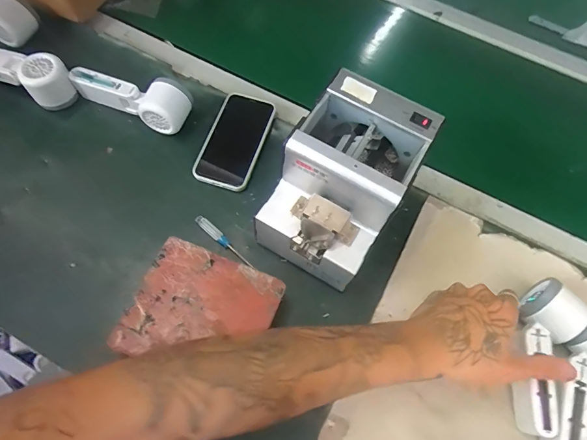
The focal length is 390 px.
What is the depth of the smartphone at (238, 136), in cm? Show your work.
Edges: (252, 97), (215, 186)
True span across the line of sight ≈ 13.0 cm
Span in the image = sqrt((252 - 215)^2 + (186 - 97)^2) = 96 px
Depth = focal length * true span / span in the image = 390 * 13.0 / 96 = 52.8 cm
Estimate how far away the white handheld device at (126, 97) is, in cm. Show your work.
Edges: (71, 69), (184, 122)
True span across the line of sight ≈ 17.2 cm
Span in the image = sqrt((184 - 71)^2 + (122 - 69)^2) = 125 px
Depth = focal length * true span / span in the image = 390 * 17.2 / 125 = 53.7 cm
